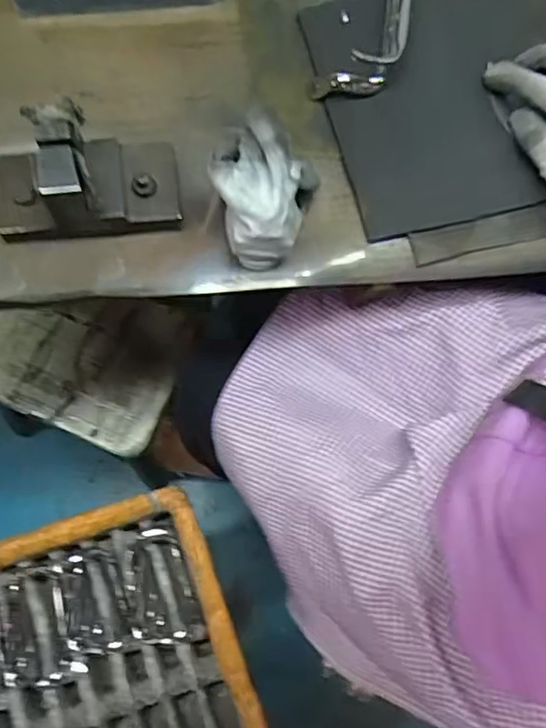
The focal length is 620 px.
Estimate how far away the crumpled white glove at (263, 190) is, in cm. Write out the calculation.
Edges: (262, 112), (262, 271)
Physical size ≈ 11.1 cm
Apparent size = 271 - 112 = 159 px
Depth = focal length · physical size / apparent size = 620 · 11.1 / 159 = 43.3 cm
